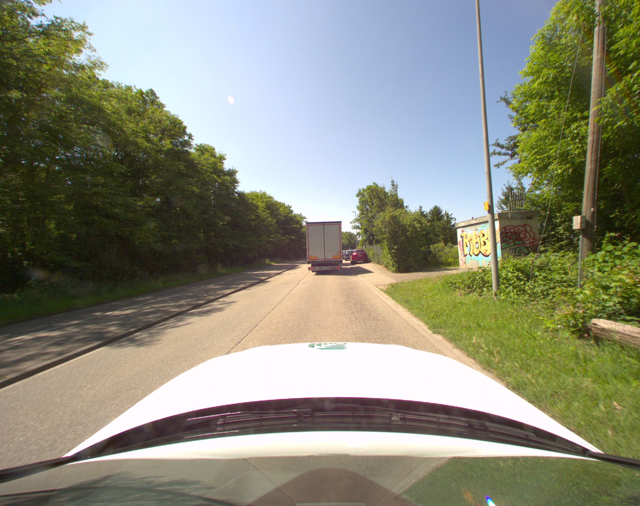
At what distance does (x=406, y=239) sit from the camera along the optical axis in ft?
47.7

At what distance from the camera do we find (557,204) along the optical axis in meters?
12.0

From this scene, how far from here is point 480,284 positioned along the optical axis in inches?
268

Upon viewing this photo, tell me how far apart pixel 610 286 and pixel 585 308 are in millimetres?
466

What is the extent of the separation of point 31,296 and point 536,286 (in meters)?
14.8

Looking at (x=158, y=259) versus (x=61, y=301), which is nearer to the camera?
(x=61, y=301)

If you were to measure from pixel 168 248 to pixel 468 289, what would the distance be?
19142mm

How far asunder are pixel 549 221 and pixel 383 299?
34.4ft

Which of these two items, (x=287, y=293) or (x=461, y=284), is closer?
(x=461, y=284)

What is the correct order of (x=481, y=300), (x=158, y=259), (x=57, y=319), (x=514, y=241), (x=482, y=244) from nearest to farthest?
(x=481, y=300) → (x=57, y=319) → (x=514, y=241) → (x=482, y=244) → (x=158, y=259)

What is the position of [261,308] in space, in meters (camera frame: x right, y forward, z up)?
(-1.84, 6.96, -1.65)

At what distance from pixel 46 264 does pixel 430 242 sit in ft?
164

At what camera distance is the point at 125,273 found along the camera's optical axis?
13932 millimetres

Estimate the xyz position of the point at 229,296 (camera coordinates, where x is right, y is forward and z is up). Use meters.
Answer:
(-4.15, 10.44, -1.92)

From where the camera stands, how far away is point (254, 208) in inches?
1159

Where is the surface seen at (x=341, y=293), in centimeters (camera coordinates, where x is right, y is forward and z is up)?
(65, 903, -154)

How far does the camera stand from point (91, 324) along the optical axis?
6226mm

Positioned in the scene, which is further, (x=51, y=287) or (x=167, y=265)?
(x=167, y=265)

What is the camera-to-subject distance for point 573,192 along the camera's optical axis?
6.44 m

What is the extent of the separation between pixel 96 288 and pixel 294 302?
31.5 ft

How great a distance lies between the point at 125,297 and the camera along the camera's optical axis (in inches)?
421

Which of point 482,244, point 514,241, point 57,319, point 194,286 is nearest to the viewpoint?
point 57,319

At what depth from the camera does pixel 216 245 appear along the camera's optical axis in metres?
27.4
